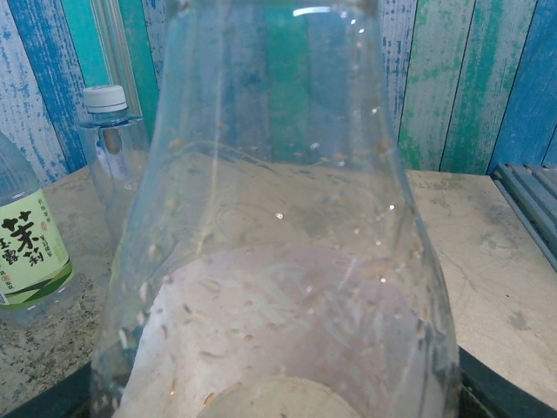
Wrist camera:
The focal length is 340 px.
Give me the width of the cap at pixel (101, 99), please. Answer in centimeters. My estimate is 2.2 cm.
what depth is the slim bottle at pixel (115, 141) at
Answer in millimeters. About 295 mm.
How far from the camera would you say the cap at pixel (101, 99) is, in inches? I'd say 11.0 in.
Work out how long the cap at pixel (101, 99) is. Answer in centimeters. Approximately 3.2 cm.
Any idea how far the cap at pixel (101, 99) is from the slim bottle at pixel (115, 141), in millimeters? 35 mm or so.
